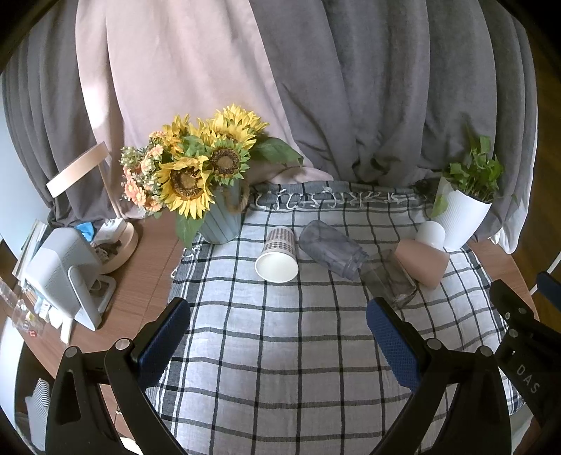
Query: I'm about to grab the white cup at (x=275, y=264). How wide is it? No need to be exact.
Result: approx. 6 cm
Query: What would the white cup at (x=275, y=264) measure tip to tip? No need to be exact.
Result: approx. 10 cm
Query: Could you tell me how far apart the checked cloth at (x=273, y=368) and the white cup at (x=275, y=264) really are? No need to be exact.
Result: approx. 17 cm
